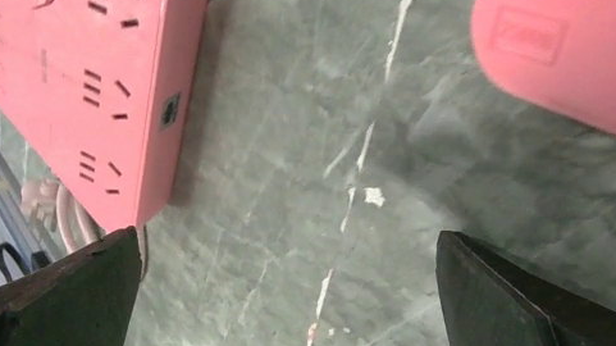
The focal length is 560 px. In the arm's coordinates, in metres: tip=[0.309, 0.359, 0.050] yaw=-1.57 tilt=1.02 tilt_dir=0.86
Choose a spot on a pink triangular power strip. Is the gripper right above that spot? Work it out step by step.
Pink triangular power strip: pixel (68, 24)
Spot straight below the gripper: (383, 213)
Gap right in the image: about -0.121 m
Gap up in the image: about 0.055 m
Image right, in the arm's axes = (cos(yaw), sin(yaw)) = (cos(-1.57), sin(-1.57)) = (0.001, -1.000)
Image up, in the arm's axes = (-sin(yaw), cos(yaw)) = (1.000, 0.001)
Move = gap right * image right + gap up * image up = -0.121 * (0.001, -1.000) + 0.055 * (1.000, 0.001) = (0.055, 0.121) m
Target = tip + move = (0.309, 0.359) + (0.055, 0.121) = (0.364, 0.480) m
Distance to move = sqrt(0.055^2 + 0.121^2) = 0.133 m
Lined up (within 0.02 m)? 0.133 >= 0.02, so no
